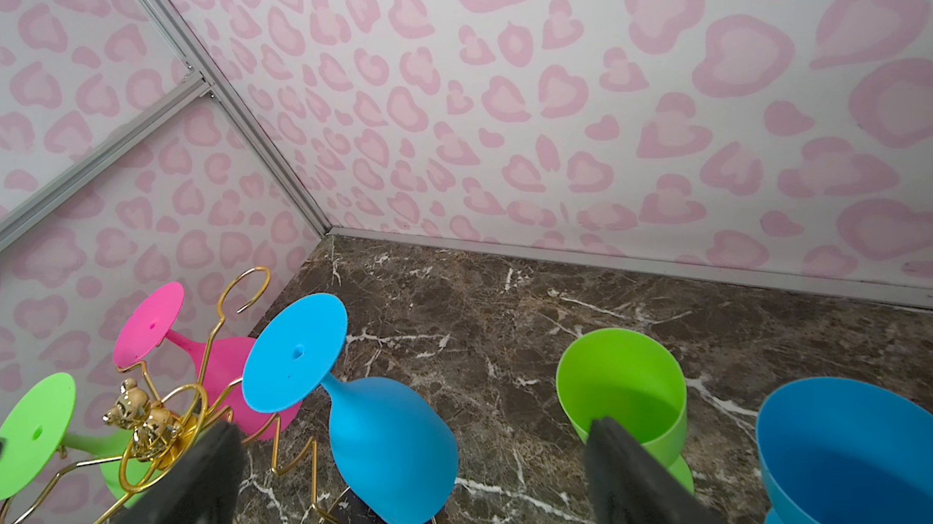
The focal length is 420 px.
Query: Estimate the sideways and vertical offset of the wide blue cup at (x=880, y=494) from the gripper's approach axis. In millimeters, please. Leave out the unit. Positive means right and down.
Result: [287, 172]
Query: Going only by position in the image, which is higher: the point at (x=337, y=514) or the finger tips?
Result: the finger tips
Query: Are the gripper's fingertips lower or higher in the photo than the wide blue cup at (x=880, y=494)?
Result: higher
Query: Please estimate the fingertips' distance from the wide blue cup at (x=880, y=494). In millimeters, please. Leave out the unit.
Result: 346
